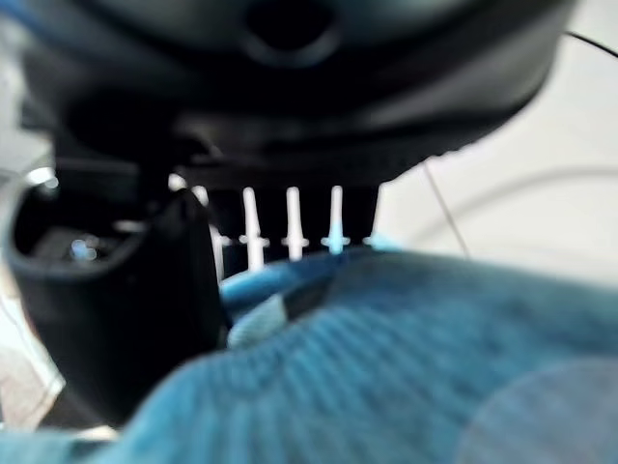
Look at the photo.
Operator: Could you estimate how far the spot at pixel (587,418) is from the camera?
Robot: 6.4 centimetres from the camera.
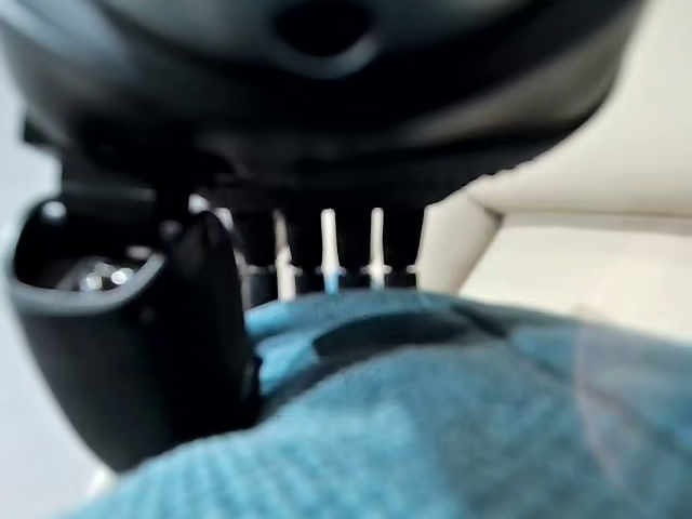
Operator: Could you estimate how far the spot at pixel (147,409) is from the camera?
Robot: 7.4 centimetres from the camera.
